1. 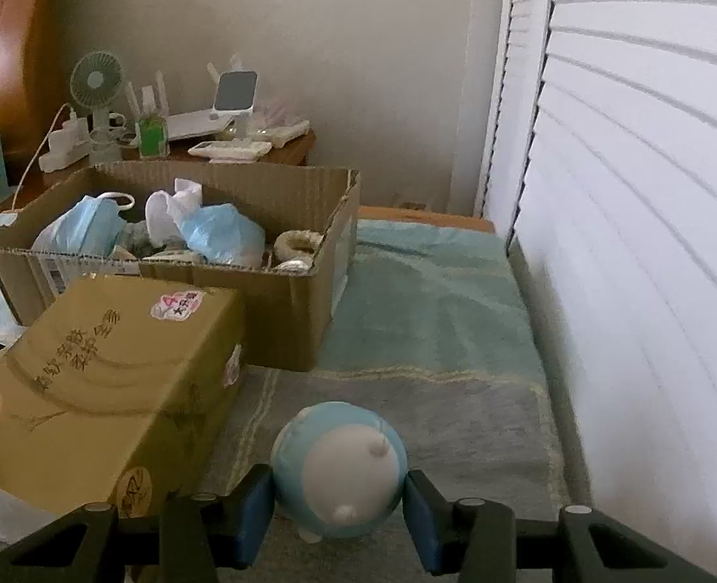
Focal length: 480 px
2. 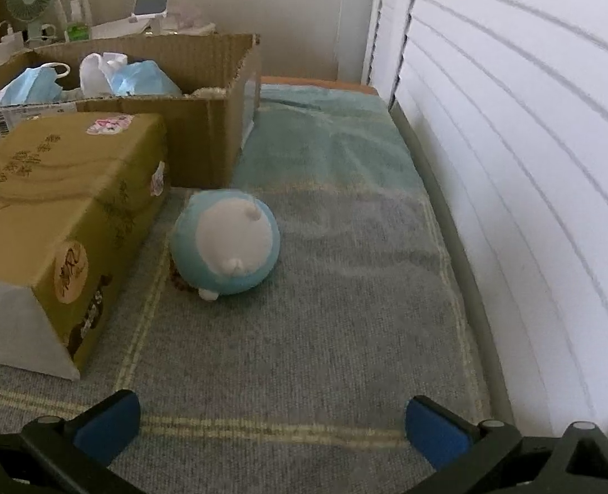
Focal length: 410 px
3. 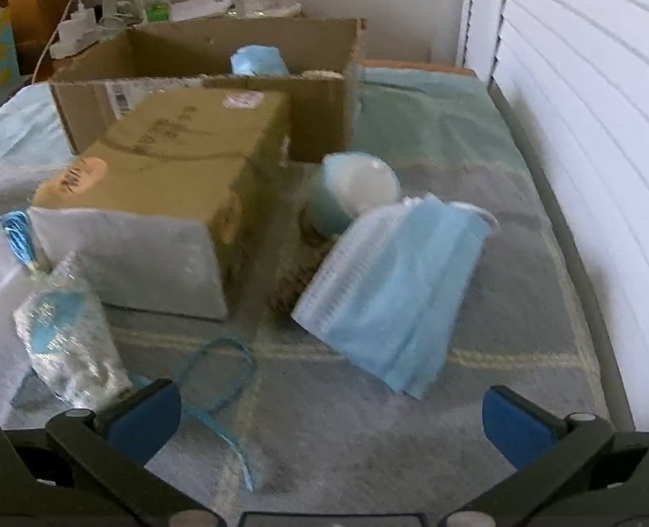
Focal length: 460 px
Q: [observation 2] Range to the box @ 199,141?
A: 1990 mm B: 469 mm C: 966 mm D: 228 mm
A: D
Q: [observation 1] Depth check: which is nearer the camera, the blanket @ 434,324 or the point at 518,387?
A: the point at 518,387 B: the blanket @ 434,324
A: A
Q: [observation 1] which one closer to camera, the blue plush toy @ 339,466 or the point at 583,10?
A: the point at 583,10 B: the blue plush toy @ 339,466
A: B
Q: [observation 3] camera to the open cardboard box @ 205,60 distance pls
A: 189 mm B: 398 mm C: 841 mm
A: B
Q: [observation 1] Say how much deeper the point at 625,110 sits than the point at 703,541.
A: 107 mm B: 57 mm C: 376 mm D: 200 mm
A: A
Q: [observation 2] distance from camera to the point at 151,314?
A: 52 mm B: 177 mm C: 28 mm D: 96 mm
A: B
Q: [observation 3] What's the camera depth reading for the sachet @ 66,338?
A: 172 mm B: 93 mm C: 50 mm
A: A
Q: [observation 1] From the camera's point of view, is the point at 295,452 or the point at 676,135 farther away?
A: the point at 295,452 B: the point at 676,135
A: B
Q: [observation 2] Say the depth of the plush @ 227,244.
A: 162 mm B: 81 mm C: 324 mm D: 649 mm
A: A
